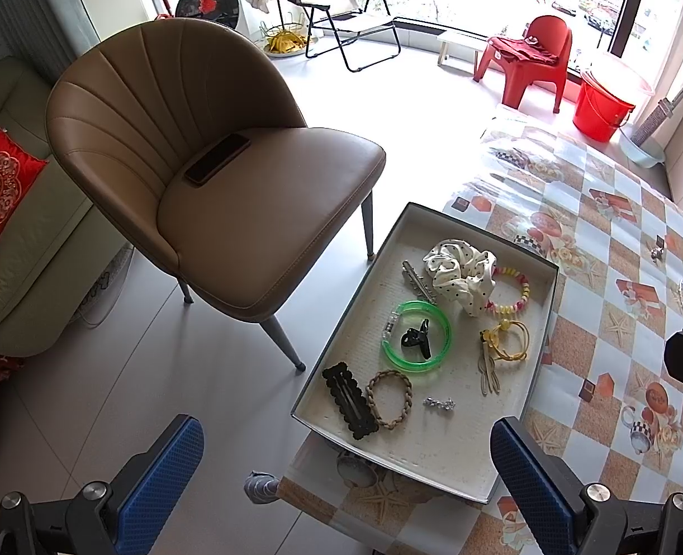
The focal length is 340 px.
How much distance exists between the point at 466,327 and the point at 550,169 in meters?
0.357

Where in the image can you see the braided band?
(389, 398)

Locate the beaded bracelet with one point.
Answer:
(512, 292)

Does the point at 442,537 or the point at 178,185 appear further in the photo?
the point at 178,185

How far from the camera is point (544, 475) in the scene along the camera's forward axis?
69 mm

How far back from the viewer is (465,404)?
1.075 ft

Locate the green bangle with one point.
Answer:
[417,340]

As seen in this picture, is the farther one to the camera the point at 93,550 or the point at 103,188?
the point at 103,188

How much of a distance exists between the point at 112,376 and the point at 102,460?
297mm

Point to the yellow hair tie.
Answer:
(507, 342)

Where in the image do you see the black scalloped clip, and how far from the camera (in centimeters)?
(350,401), 33.6 centimeters

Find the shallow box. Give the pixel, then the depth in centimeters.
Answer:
[537, 340], 34.3 centimeters

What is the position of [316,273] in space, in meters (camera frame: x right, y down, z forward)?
(-0.080, -0.013, 1.091)

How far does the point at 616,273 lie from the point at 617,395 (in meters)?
0.188

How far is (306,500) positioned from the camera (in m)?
0.294

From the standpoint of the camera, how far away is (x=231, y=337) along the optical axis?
3.271 ft

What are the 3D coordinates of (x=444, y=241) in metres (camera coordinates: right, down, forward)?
(0.126, -0.047, 0.413)

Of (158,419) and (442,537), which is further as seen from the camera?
(158,419)

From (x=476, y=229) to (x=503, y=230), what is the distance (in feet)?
0.234

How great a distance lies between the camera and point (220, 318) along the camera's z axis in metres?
1.032

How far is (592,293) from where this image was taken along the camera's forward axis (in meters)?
0.385

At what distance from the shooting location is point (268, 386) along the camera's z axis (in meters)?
0.918

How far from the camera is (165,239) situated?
0.659 m
